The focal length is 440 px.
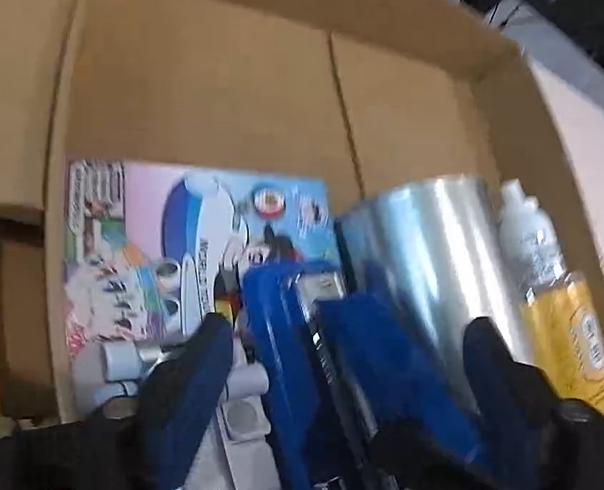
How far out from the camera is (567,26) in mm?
771

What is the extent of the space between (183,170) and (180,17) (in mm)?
136

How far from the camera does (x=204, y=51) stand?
249 millimetres

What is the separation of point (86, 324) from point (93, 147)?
9.9 centimetres

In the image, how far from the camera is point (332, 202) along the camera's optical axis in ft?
0.86

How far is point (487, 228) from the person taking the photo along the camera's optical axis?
0.19 m

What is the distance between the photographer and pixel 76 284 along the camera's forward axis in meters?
0.14

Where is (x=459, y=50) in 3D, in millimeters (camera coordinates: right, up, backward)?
(142, 175, -349)

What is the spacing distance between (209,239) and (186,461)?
0.343 ft

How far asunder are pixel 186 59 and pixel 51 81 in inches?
4.45

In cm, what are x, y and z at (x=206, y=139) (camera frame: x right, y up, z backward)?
(-5.3, 5.7, -23.1)

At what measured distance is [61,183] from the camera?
0.13 meters

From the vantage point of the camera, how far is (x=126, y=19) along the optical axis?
0.23 meters

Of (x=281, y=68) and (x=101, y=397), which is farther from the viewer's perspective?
(x=281, y=68)

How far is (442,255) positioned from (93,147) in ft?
0.57

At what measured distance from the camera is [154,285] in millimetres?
158

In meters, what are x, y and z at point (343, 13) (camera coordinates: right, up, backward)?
(0.029, 0.175, -0.297)

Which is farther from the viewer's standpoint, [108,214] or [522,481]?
[108,214]

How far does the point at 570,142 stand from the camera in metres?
0.54

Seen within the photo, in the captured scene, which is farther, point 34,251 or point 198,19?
point 198,19

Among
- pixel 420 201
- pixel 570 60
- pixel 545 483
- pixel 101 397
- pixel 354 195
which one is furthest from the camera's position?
pixel 570 60

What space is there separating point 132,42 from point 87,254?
0.14 meters

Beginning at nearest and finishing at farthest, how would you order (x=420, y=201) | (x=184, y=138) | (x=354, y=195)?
(x=420, y=201), (x=184, y=138), (x=354, y=195)
